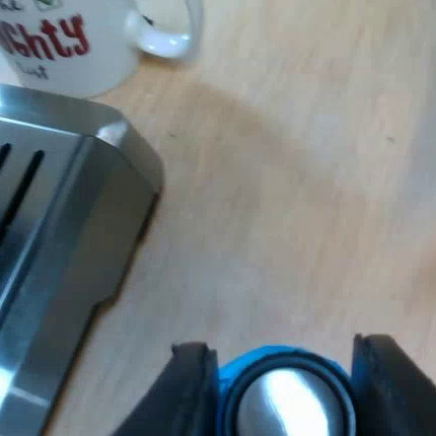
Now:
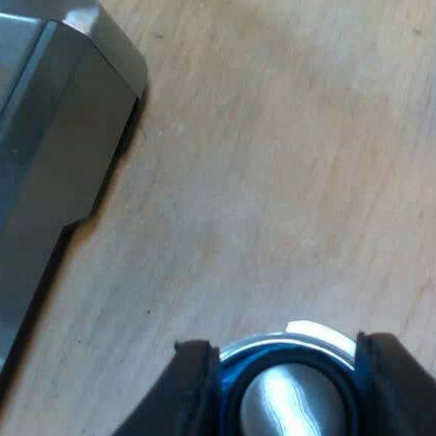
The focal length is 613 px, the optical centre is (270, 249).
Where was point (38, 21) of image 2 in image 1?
[77, 135]
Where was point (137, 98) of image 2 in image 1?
[155, 195]
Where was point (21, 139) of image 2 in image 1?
[63, 235]
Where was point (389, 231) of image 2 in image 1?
[366, 310]
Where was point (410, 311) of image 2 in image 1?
hidden
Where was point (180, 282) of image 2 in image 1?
hidden
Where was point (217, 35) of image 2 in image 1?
[222, 136]
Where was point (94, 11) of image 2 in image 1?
[122, 126]
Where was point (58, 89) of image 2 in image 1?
[94, 193]
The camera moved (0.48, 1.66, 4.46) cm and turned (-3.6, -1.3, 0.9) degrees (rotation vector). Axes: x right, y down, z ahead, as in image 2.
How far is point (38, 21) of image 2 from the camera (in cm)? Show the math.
In image 1: (77, 135)
Lens distortion: small
Corrected for the turn = (77, 135) rotated by (3.6, 1.3, -0.9) degrees = (88, 99)
Parallax in y = 99 − 21 = 78 px
Pixels from centre = 99 − 249 = -150 px
Depth = (focal length × move down − pixels from centre × move ahead) ÷ parallax = (613 × 1.66 − (-150) × 4.46) ÷ 78 = (1017.58 − (-669)) ÷ 78 = 1686.58 ÷ 78 = 21.6 cm
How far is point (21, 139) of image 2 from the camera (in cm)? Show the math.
In image 1: (63, 235)
Lens distortion: small
Corrected for the turn = (63, 235) rotated by (3.6, 1.3, -0.9) degrees = (77, 200)
Parallax in y = 200 − 139 = 61 px
Pixels from centre = 200 − 249 = -49 px
Depth = (focal length × move down − pixels from centre × move ahead) ÷ parallax = (613 × 1.66 − (-49) × 4.46) ÷ 61 = (1017.58 − (-218.54)) ÷ 61 = 1236.12 ÷ 61 = 20.3 cm
